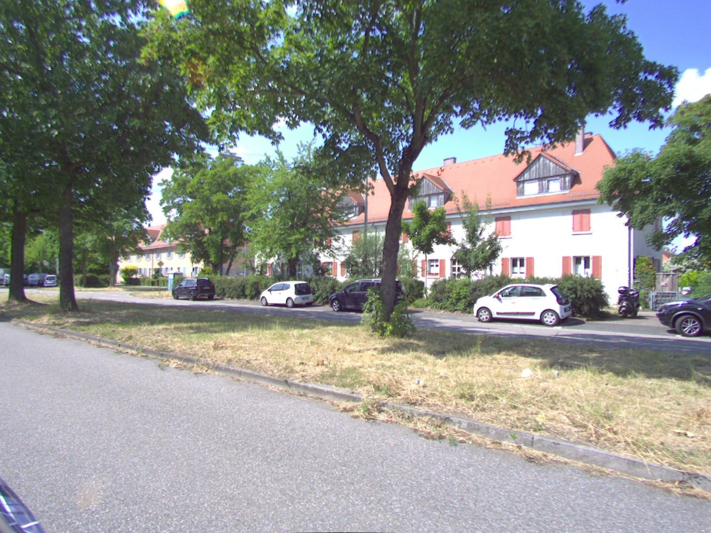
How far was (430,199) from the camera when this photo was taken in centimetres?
3679

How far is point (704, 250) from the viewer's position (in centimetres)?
1660

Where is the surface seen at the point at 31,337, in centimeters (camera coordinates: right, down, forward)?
(-807, 171, 1085)

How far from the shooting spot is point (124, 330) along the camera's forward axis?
1063 centimetres

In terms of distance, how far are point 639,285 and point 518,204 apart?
28.4ft

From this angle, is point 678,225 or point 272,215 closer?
point 678,225

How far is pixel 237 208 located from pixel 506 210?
21.4 meters

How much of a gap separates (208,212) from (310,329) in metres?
29.1

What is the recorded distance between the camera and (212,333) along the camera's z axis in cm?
1005

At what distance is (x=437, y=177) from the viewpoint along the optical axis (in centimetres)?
3887

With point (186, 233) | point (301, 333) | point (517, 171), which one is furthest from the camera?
point (186, 233)

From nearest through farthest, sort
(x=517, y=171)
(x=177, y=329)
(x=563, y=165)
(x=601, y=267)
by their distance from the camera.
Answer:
(x=177, y=329)
(x=601, y=267)
(x=563, y=165)
(x=517, y=171)

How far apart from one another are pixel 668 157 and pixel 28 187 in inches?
822

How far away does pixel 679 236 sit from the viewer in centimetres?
1959

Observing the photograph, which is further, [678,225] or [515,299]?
[678,225]

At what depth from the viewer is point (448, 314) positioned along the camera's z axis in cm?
2112

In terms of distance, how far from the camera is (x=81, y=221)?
20140mm

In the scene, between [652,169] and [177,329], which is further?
[652,169]

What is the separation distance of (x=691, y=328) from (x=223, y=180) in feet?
111

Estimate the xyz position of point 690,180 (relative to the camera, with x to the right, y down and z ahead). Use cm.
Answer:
(1184, -294, 1596)

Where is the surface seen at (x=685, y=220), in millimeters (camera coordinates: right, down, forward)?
(14592, -1997, 20010)

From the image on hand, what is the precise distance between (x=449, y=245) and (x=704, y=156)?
1051cm

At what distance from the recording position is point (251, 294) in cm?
3140
